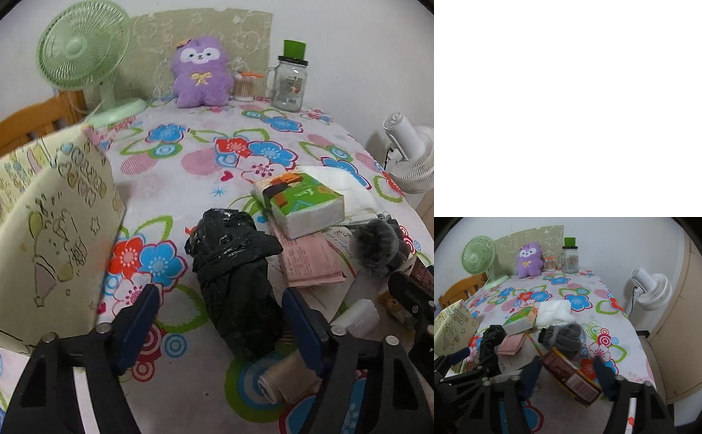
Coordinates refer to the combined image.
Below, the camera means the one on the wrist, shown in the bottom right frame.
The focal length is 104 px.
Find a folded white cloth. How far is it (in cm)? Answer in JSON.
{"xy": [554, 313], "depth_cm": 18.7}
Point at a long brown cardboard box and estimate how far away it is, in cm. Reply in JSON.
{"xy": [570, 377], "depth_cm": 9.3}
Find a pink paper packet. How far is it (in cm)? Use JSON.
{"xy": [512, 344], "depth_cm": 14.7}
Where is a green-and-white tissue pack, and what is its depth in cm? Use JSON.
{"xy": [521, 320], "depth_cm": 15.8}
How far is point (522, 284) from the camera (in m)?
0.38
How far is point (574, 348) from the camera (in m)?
0.14
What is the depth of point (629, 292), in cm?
65.0
